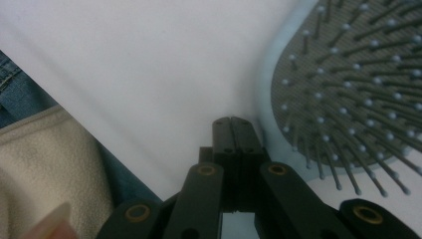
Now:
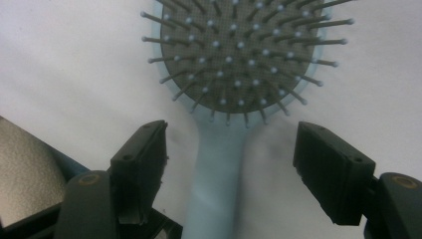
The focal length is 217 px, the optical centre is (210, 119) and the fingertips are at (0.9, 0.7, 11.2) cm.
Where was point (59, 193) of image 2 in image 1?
[103, 201]
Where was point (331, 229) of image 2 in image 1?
out of view
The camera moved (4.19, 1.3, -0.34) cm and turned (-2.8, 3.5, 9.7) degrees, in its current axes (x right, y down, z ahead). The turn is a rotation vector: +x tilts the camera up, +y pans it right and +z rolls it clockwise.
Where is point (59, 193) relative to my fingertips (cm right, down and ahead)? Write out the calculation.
Same point in image 1: (103, 201)
Lens distortion: small
With the camera's turn undone = (103, 201) rotated by (2.8, -3.5, -9.7) degrees = (103, 209)
Shift in x = 103 - 59 = 44 px
Pixels from centre = 103 - 210 = -107 px
Depth = (focal length * move right - pixels from centre * move ahead) / shift = (217 * 4.19 - (-107) * (-0.34)) / 44 = (909.23 - 36.38) / 44 = 872.85 / 44 = 19.8 cm
Right of the camera: about -14.0 cm
Down from the camera: about 6.9 cm
Offset = (right, down, depth) - fingertips = (-14.0, 6.9, 19.8) - (0.9, 0.7, 11.2) = (-14.9, 6.2, 8.6) cm
Is that point where the fingertips would close? no
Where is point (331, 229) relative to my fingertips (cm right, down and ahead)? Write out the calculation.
Same point in image 1: out of view, so can't triangulate
Depth by eye: about 13.9 cm
Right of the camera: about 7.9 cm
Down from the camera: about 7.1 cm
Offset = (right, down, depth) - fingertips = (7.9, 7.1, 13.9) - (0.9, 0.7, 11.2) = (7.0, 6.4, 2.7) cm
Is that point where the fingertips would close? no
